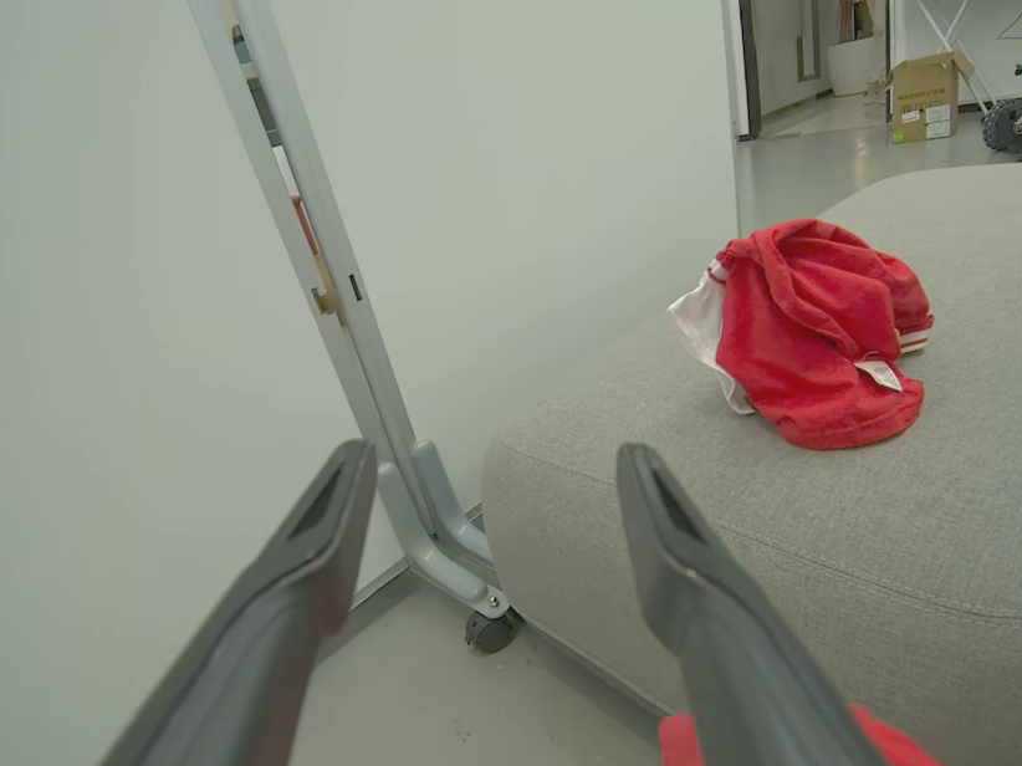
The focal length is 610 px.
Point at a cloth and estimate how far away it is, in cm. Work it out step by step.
Pixel: (801, 318)
Edge pixels: (707, 271), (922, 396)
Size in pixels = √((922 - 707)² + (396 - 271)²) = 249 px
Actual size ≈ 18.6 cm
Depth = focal length × actual size / size in pixels = 610 × 18.6 / 249 = 45.6 cm
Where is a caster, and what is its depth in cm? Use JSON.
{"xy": [491, 632], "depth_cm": 81.8}
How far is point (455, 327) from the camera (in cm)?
91.7
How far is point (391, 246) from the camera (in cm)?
82.1
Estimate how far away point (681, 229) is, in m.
1.239
